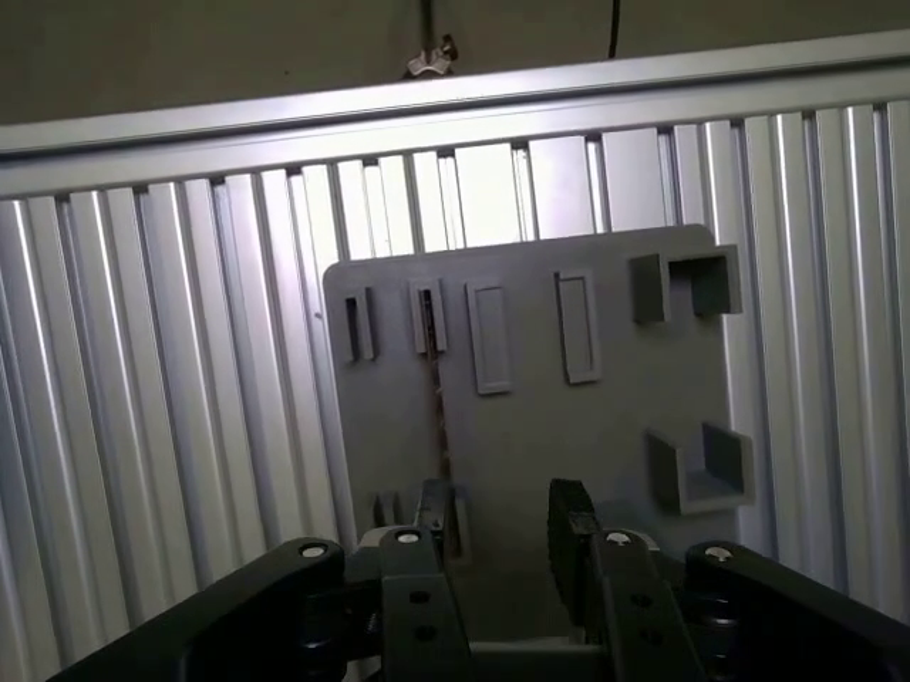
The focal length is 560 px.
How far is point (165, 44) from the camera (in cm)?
102.7
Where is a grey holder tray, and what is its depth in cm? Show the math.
Pixel: (579, 344)
Opposite edges: (347, 459), (726, 418)
Size in pixels = sqrt((726 - 347)**2 + (459 - 418)**2) = 381 px
Actual size ~ 20.5 cm
Depth = focal length * actual size / size in pixels = 560 * 20.5 / 381 = 30.1 cm
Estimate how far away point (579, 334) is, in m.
0.290
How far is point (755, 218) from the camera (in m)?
0.304
